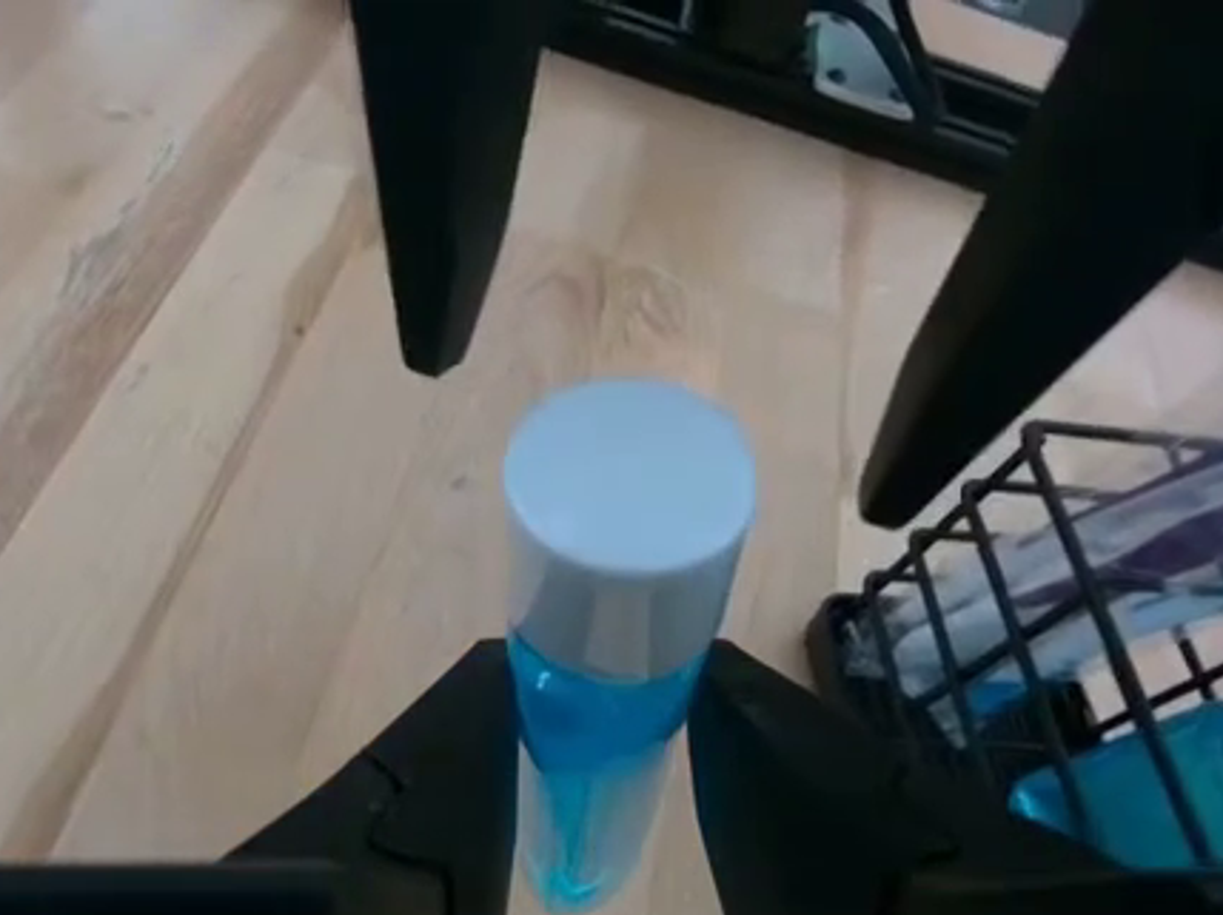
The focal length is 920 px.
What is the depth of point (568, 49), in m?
0.423
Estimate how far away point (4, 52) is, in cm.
34.9
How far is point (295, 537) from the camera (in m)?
0.262
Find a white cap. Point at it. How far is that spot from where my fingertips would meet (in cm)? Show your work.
Where the fingertips would meet: at (597, 673), depth ≈ 10.9 cm
White cap: at (628, 457), depth ≈ 7.8 cm
Forward = object depth - fingertip depth = 7.8 - 10.9 = -3.1 cm
Right of the fingertips ≈ 0.0 cm
Down from the fingertips ≈ -2.4 cm
Distance = √(forward² + right² + down²) = √((-3.1)² + 0.0² + (-2.4)²) = 3.9 cm
